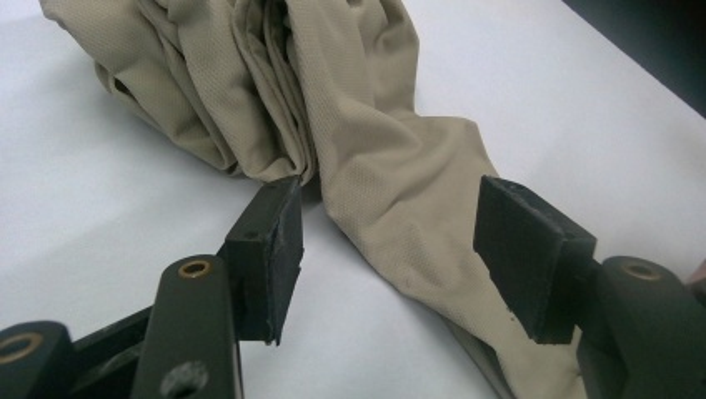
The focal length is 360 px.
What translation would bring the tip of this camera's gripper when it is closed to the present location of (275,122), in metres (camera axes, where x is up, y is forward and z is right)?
(0.033, 0.031, -0.041)

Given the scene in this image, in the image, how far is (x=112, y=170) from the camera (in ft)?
0.488

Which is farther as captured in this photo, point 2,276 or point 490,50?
point 490,50

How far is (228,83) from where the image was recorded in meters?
0.131

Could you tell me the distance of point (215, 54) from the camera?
126mm

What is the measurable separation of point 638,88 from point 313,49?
14.94 inches

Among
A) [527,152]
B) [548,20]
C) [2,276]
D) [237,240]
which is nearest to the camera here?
[237,240]

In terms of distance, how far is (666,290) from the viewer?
6.1 cm

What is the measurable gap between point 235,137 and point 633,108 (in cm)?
37.3

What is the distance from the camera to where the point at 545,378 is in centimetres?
16.7

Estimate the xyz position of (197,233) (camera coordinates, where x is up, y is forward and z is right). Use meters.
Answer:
(-0.014, 0.150, -0.065)

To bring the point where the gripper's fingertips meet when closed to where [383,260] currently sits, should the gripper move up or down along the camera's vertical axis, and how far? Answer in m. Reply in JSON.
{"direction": "down", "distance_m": 0.026}

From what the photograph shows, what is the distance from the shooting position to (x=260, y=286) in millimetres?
72

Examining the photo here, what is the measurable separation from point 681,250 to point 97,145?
368 millimetres

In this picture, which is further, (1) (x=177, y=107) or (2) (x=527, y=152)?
(2) (x=527, y=152)

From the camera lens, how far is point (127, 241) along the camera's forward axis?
5.47 inches

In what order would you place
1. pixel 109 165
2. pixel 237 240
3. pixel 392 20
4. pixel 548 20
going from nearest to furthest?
pixel 237 240 → pixel 109 165 → pixel 392 20 → pixel 548 20

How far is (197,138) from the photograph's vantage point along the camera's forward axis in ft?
0.490

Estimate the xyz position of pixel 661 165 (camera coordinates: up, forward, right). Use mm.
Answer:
(29, 306, 263)

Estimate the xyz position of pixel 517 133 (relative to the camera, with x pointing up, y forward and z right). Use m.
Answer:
(0.047, 0.258, 0.117)

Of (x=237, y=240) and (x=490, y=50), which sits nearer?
(x=237, y=240)

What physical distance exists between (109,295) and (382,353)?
0.108 metres

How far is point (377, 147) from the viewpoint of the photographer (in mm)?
174

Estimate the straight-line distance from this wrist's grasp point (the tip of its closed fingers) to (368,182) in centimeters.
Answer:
5.9

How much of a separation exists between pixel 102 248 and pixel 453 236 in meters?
0.155

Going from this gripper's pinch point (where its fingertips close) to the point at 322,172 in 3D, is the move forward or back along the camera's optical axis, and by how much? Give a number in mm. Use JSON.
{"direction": "forward", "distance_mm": 44}

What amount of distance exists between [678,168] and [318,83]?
0.343 m
